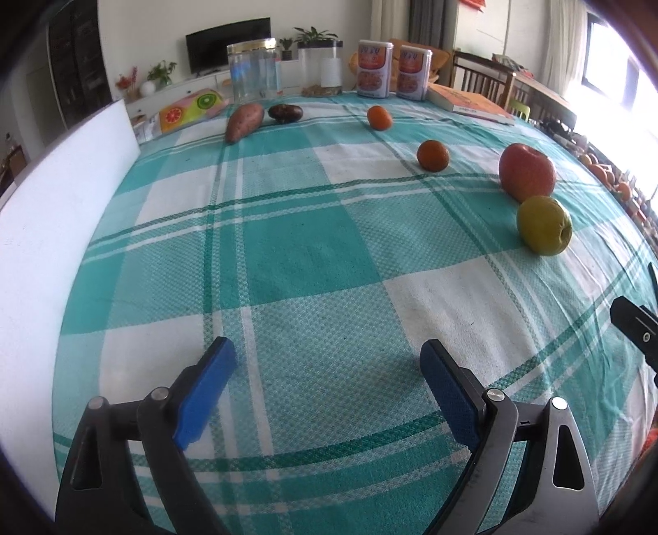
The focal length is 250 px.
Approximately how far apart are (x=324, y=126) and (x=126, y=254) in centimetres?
26.1

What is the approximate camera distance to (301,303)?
0.429 feet

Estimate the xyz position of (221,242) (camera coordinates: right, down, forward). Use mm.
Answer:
(-69, -20, 159)

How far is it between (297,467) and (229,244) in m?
0.14

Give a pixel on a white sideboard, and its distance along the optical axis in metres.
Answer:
(180, 84), 1.686 metres

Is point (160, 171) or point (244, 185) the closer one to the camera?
point (244, 185)

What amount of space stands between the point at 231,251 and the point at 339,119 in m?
0.26

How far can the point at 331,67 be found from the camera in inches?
13.46

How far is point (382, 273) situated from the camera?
0.14m

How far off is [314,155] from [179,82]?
2.79m

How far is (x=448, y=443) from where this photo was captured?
0.09 meters

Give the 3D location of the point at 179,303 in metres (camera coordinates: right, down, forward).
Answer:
(-0.085, 0.018, 0.129)

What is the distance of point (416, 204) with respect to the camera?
0.18 m

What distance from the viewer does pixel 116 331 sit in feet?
0.38

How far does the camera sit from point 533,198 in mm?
142

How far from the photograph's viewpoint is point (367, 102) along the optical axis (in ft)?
1.21

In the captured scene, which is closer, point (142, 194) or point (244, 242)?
point (244, 242)

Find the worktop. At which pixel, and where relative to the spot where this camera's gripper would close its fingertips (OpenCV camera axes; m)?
[329,255], offset (0.002, -0.045, 0.020)

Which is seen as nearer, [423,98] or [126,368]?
[126,368]
